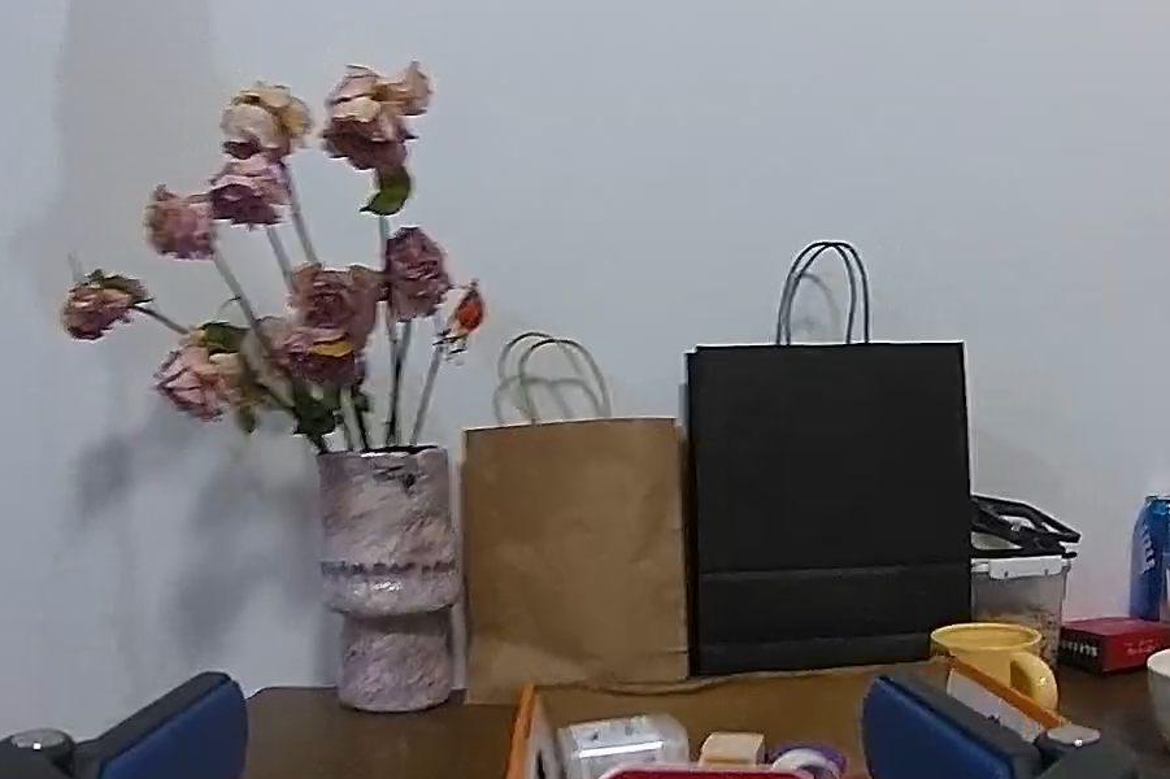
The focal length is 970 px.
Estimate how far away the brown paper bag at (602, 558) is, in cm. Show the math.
Physical size: about 21.1 cm
Opposite edges: (464, 563), (684, 556)
Size in the image = sqrt((684 - 464)^2 + (563 - 556)^2) = 220 px
Depth = focal length * physical size / size in the image = 970 * 21.1 / 220 = 93.0 cm
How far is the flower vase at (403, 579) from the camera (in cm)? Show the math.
Physical size: about 12.6 cm
Opposite edges: (323, 584), (459, 577)
Size in the image = sqrt((459 - 323)^2 + (584 - 577)^2) = 136 px
Depth = focal length * physical size / size in the image = 970 * 12.6 / 136 = 89.9 cm
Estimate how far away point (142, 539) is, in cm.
99.3
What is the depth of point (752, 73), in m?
0.945
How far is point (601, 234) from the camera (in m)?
0.958
